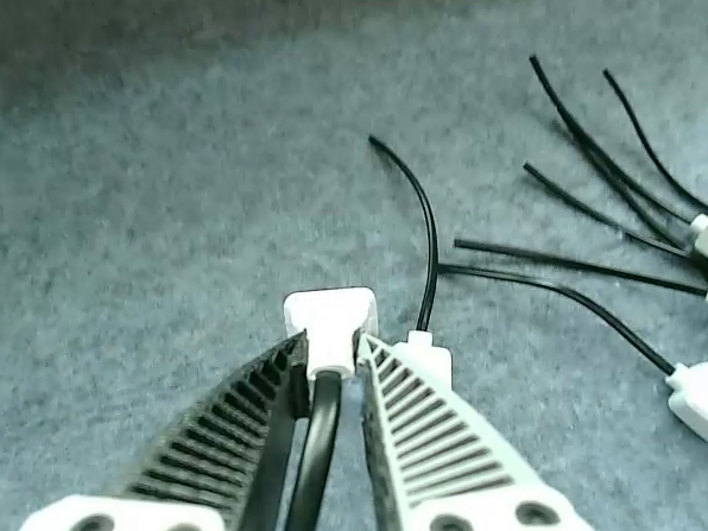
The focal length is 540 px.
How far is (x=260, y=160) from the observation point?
307mm

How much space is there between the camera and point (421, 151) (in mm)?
312

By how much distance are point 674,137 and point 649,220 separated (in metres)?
0.060

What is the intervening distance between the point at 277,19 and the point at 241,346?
0.694 ft

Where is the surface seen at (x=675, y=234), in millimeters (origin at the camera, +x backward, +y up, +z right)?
(-297, 17, 176)

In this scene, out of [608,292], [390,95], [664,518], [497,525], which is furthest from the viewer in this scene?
[390,95]

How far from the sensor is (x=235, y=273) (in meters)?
0.282

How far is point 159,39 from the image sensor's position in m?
0.336

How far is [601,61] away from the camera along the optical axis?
1.107 ft

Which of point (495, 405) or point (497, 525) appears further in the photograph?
point (495, 405)

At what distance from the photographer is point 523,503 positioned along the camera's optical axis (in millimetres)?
75

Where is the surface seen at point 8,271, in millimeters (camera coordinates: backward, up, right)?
(-280, -3, -181)

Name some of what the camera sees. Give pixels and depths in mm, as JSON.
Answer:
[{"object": "white outlet socket", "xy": [430, 353], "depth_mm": 253}, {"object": "grey desk", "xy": [147, 164], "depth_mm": 304}]

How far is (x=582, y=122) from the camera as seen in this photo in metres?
0.321

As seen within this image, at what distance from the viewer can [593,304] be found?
0.265 metres

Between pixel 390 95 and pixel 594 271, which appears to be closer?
pixel 594 271

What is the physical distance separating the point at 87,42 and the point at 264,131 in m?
0.130

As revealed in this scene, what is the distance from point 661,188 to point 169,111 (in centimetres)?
28.7
